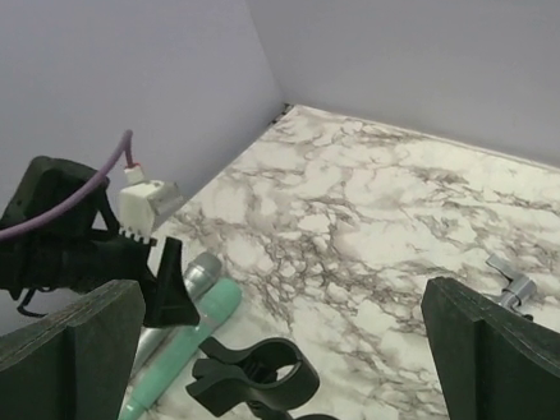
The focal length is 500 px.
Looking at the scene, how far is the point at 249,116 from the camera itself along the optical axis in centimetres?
105.9

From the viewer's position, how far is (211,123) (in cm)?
99.4

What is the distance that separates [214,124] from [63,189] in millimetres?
562

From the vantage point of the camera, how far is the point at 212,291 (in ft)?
2.345

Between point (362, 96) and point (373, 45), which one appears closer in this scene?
point (373, 45)

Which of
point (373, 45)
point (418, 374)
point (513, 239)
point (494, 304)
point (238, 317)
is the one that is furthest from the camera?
point (373, 45)

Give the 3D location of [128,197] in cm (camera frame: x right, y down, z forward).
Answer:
(-15.5, -1.3, 52.2)

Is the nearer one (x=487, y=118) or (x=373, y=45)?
(x=487, y=118)

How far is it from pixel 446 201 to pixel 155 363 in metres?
0.479

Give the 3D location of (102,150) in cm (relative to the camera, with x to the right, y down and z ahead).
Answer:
(-29.6, -10.0, 85.5)

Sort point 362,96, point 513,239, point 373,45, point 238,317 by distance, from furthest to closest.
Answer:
point 362,96 → point 373,45 → point 238,317 → point 513,239

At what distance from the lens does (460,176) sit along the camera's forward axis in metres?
0.775

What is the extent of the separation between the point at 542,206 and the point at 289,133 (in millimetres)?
496

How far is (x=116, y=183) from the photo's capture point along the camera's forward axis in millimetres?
859

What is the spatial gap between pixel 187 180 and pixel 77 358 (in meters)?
0.903

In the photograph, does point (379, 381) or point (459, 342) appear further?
point (379, 381)

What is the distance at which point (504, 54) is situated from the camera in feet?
2.196

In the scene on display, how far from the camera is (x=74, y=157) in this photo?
0.826 metres

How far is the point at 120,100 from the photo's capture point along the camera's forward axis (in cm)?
85.2

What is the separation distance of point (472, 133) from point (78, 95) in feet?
2.066

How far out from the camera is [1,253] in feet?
1.435

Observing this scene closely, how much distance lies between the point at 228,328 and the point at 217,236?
0.193 meters

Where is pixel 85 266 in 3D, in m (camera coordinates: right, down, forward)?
(-0.188, 0.055, 0.491)
